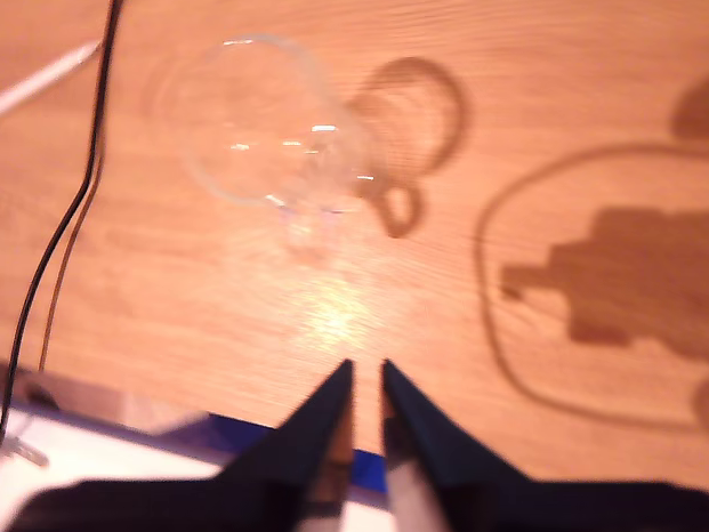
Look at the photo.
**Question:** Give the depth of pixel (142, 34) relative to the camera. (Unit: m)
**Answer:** 0.338 m from the camera.

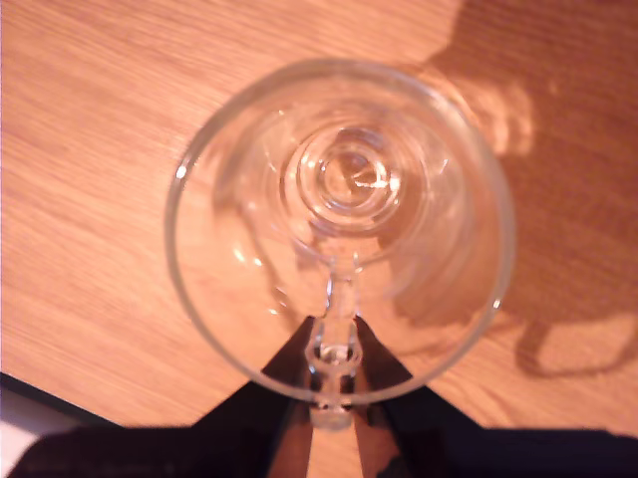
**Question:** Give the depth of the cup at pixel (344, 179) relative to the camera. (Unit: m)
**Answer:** 0.181 m from the camera.

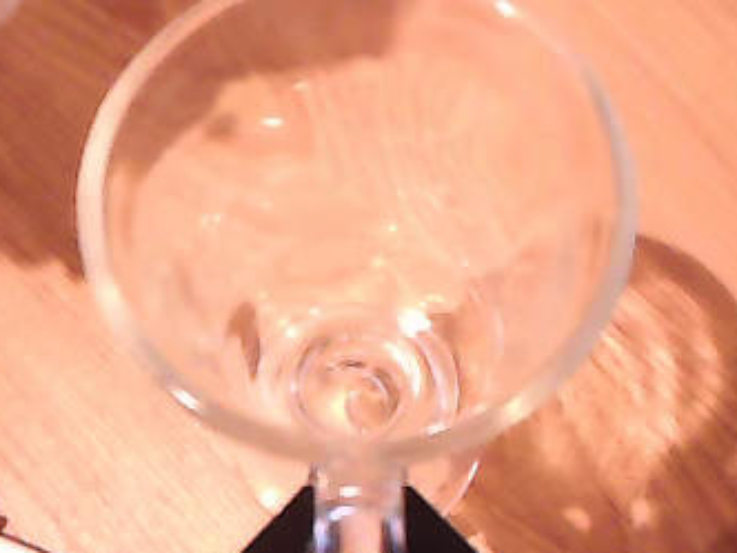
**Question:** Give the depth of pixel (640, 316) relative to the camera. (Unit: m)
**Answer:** 0.256 m from the camera.

